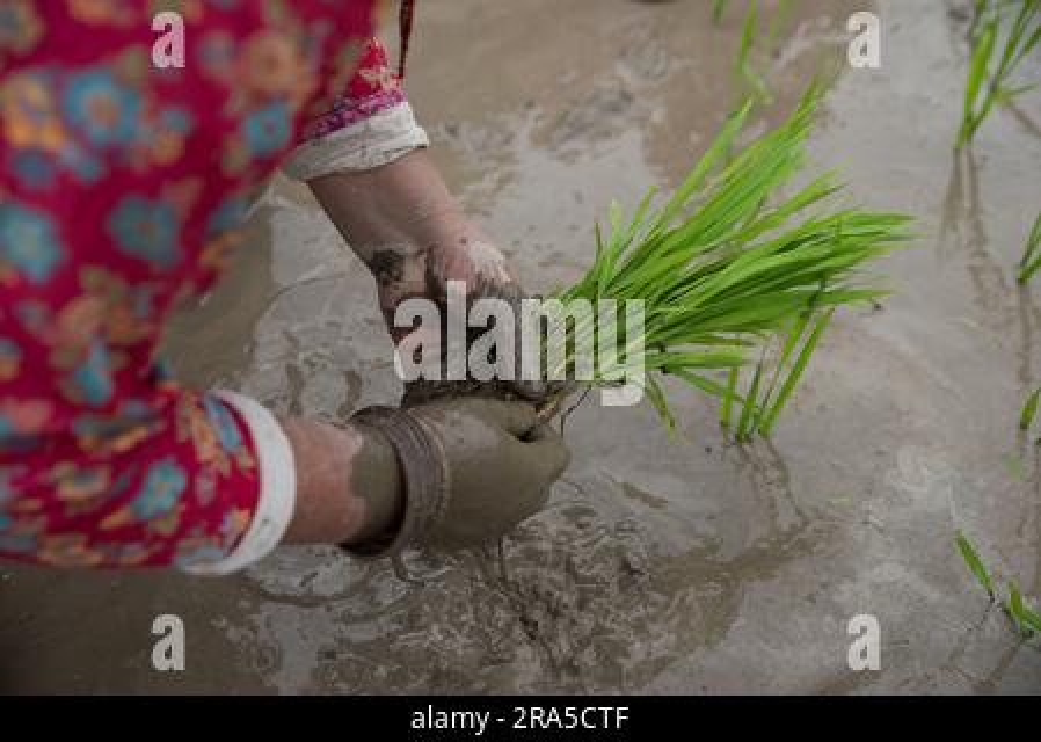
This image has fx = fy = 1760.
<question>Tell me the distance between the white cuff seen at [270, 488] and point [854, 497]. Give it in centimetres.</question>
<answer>53.0cm</answer>
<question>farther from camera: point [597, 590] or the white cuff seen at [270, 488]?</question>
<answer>point [597, 590]</answer>
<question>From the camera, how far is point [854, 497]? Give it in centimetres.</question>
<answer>140.1cm</answer>
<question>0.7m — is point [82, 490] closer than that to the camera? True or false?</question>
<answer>false</answer>
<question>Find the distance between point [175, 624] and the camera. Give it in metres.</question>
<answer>1.297m</answer>
